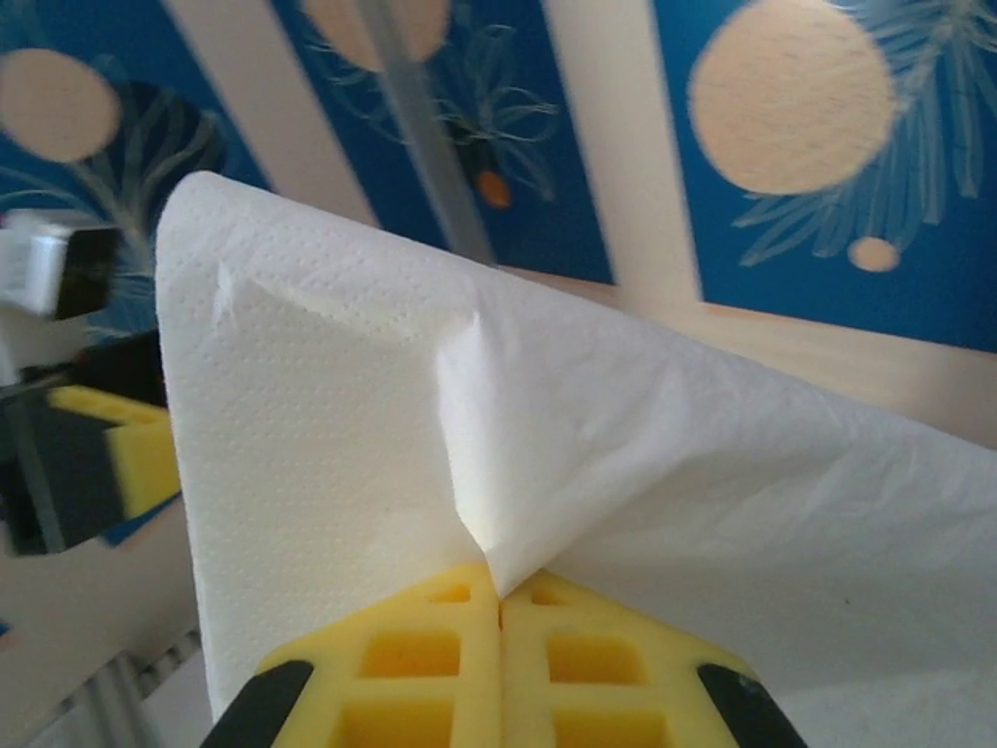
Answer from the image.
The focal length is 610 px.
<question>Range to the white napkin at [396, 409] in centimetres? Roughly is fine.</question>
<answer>9 cm</answer>
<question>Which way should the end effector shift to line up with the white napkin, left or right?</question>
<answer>left</answer>
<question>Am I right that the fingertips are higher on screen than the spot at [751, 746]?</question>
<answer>yes</answer>
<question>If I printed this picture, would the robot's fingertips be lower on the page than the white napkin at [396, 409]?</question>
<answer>yes</answer>
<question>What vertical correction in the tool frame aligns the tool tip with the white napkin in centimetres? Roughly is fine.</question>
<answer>3 cm up</answer>
